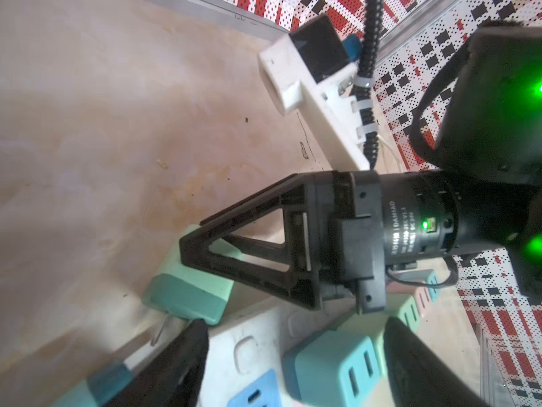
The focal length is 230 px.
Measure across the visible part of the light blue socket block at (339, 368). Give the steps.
True span ≈ 5.1 cm
Endpoints: (294, 368), (378, 368)
Apparent span = 378 - 294 = 84 px
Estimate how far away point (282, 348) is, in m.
0.150
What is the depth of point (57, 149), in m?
0.125
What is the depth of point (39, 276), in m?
0.108
